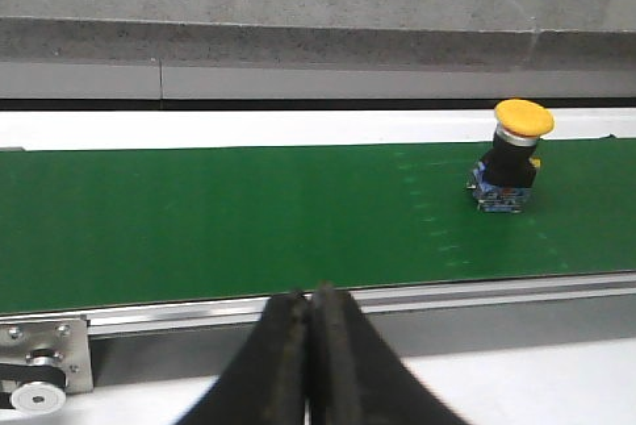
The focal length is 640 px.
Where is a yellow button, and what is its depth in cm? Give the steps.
Location: (524, 117)
Endpoints: (497, 117), (552, 117)
Apparent size = 552 - 497 = 55 px
Real size ≈ 3.7 cm
Distance from the camera = focal length · real size / apparent size = 640 · 3.7 / 55 = 43.1 cm
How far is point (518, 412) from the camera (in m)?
0.411
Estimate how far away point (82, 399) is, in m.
0.389
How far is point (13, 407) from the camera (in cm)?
35.5
